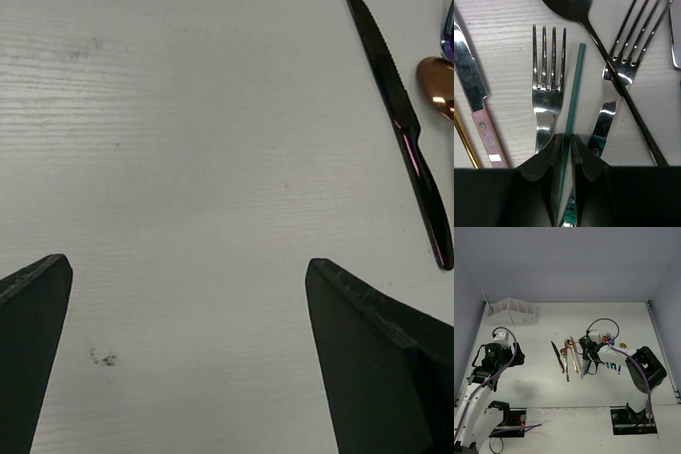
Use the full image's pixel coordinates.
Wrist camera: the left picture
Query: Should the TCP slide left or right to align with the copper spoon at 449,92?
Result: right
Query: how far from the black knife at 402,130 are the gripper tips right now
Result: around 9.8 inches
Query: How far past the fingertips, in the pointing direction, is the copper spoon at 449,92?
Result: around 7.8 inches
